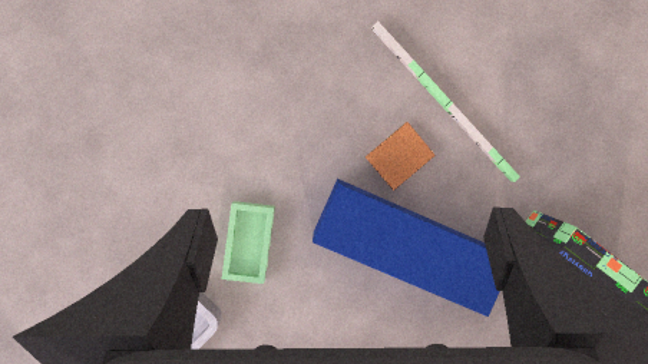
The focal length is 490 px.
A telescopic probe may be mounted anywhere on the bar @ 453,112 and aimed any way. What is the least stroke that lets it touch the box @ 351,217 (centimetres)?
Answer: 7
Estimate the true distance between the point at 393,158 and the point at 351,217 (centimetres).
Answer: 8
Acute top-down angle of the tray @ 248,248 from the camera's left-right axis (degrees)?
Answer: 82
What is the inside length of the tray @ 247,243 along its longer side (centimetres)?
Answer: 7
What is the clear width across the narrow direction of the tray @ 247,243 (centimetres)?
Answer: 3
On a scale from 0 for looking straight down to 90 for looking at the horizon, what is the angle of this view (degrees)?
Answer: 7
